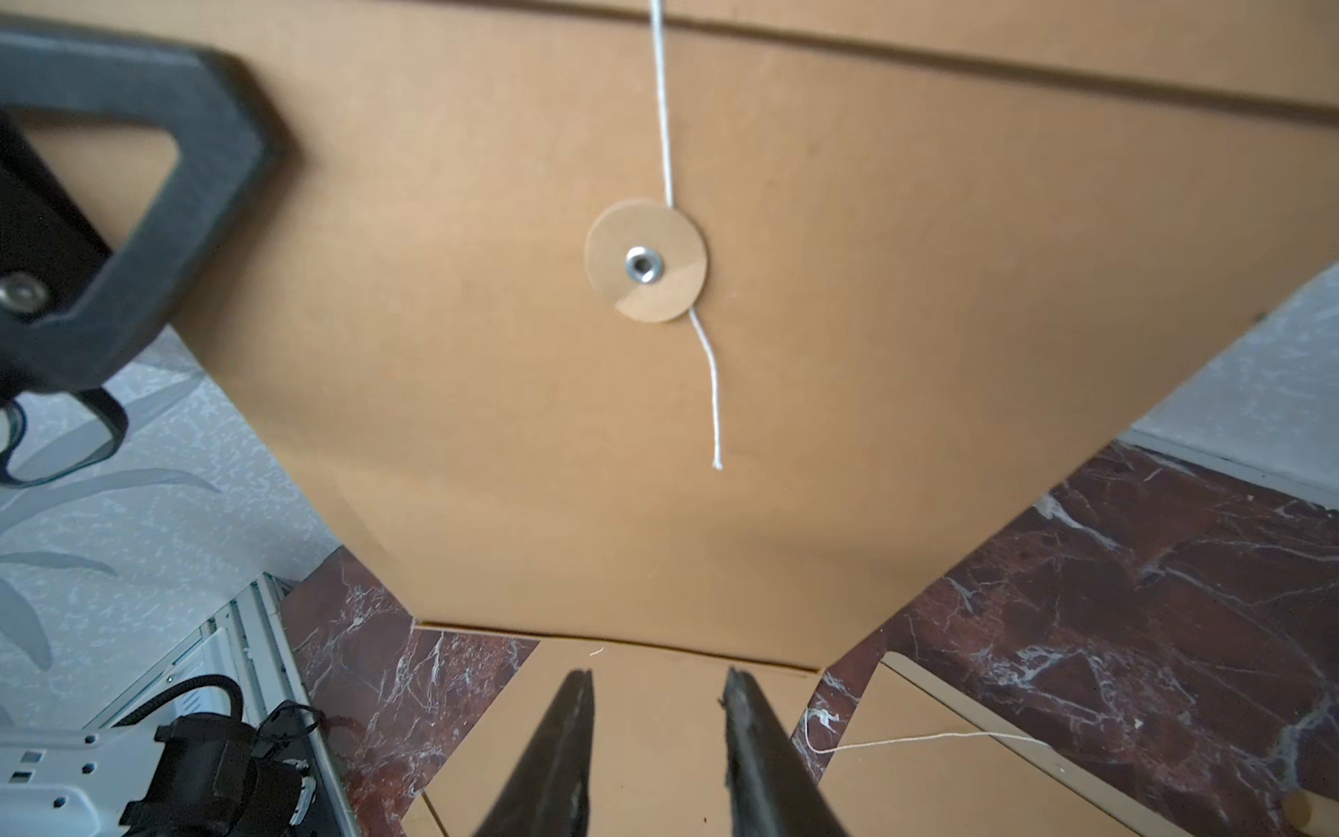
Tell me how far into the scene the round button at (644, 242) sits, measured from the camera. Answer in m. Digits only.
0.090
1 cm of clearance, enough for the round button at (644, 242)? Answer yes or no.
No
